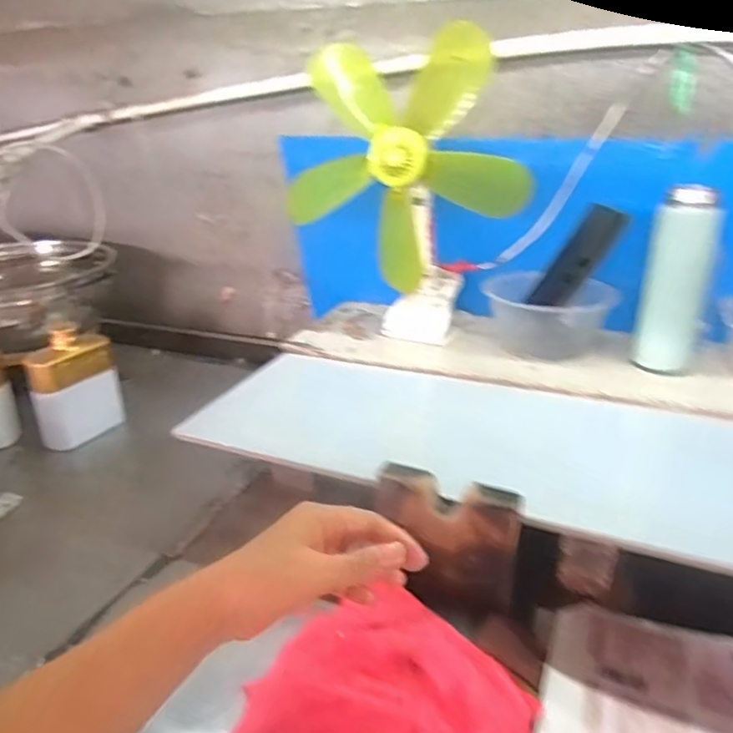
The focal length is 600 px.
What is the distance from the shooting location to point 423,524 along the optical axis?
49.9 centimetres

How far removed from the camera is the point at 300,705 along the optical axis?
401mm

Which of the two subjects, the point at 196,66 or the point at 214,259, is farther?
the point at 214,259

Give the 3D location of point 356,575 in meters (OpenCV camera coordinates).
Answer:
(-0.006, 0.123, 0.353)

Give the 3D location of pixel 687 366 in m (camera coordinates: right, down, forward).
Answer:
(0.382, 0.000, 0.714)

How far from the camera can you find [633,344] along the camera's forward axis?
74.8 centimetres

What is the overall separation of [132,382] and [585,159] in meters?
0.766

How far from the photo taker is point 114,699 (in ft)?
1.009

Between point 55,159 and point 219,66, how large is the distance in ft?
0.975

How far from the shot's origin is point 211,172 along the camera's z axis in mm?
995

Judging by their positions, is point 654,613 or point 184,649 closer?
point 184,649

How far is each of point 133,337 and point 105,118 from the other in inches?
14.49

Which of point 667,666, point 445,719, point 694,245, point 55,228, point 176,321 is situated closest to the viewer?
point 445,719

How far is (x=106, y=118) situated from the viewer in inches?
37.73

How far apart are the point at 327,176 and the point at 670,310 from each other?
17.49 inches

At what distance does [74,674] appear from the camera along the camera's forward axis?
0.981ft

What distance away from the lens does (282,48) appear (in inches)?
33.29

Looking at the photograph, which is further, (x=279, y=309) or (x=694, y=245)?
(x=279, y=309)

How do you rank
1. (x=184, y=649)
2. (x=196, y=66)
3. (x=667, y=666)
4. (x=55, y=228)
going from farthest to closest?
(x=55, y=228) > (x=196, y=66) > (x=667, y=666) > (x=184, y=649)

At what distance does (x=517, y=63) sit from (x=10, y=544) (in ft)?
2.642

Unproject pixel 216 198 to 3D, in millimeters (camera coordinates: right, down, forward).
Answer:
(-251, -282, 1005)

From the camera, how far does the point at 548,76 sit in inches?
28.67

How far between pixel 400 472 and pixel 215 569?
0.673 ft
